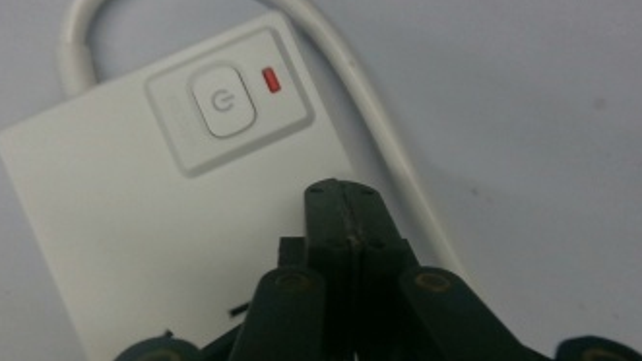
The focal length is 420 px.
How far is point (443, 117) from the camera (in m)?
0.136
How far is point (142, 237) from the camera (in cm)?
11.0
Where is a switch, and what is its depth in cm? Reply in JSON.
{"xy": [220, 90], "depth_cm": 10.9}
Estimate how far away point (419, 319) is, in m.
0.062
